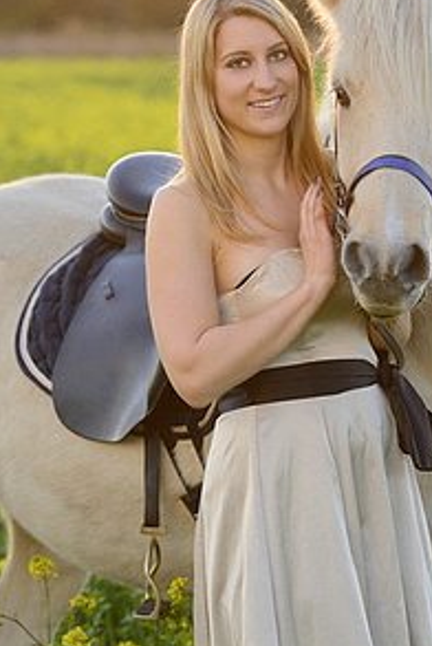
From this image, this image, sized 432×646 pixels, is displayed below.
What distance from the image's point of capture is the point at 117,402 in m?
3.98

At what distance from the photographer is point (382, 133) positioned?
321 centimetres

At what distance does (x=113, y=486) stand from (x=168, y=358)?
0.94 meters

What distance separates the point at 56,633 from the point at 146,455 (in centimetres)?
119

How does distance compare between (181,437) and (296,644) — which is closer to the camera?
(296,644)

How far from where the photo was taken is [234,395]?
10.9ft

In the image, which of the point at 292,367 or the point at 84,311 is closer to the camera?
the point at 292,367

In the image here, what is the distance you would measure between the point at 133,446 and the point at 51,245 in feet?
2.78

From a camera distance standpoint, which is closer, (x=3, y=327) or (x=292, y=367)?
(x=292, y=367)

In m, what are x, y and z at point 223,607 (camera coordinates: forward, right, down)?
(3.33, 0.02, 0.58)

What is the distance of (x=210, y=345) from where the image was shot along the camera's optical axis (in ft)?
10.5

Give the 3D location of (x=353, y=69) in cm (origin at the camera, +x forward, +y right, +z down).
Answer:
(328, 28, -52)

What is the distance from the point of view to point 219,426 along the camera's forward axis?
3347mm

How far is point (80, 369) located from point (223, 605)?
3.19ft

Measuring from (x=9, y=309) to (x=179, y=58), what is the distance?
52.1 inches

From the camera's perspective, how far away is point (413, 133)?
3.22 metres

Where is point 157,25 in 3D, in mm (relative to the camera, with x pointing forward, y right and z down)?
(75051, -2708, -13801)

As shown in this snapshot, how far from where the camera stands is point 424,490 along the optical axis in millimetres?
3622

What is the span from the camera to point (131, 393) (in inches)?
155

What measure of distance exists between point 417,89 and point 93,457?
56.8 inches

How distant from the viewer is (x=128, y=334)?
4086 mm
